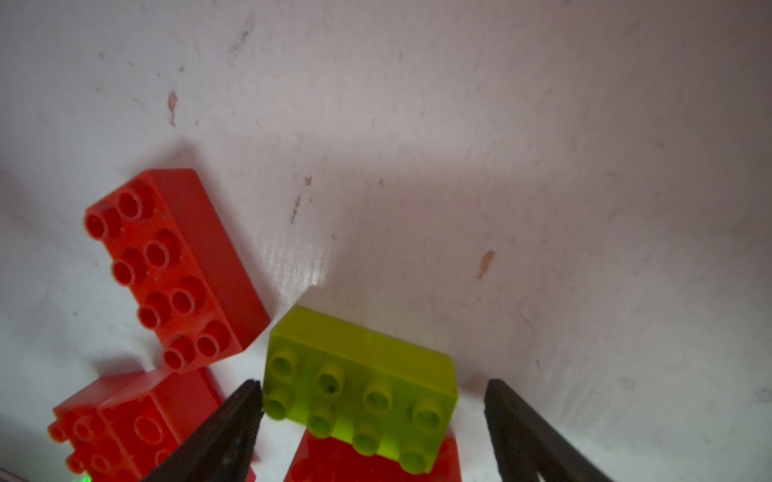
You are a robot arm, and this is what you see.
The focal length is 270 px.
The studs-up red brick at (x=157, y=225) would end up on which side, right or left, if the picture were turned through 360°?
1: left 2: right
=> 1
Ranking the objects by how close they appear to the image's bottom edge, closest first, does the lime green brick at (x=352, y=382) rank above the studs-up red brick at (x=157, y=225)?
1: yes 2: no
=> 1
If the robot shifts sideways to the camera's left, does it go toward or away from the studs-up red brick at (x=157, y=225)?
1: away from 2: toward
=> 2
